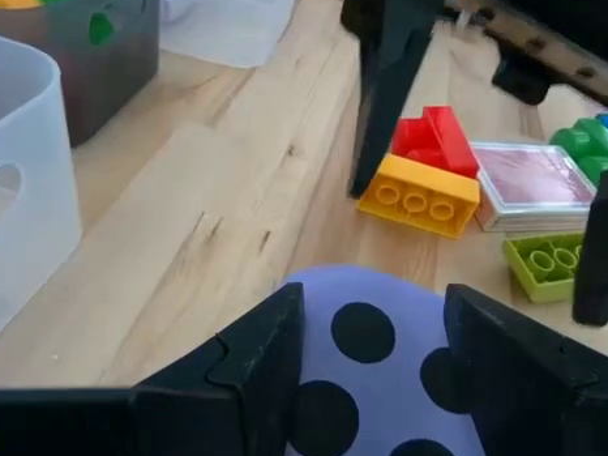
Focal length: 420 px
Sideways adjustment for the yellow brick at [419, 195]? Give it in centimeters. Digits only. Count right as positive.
+3.3

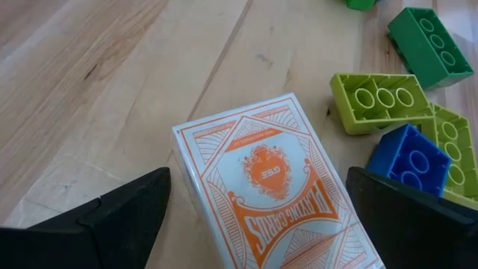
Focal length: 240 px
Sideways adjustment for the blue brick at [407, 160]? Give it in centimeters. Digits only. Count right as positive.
+8.0

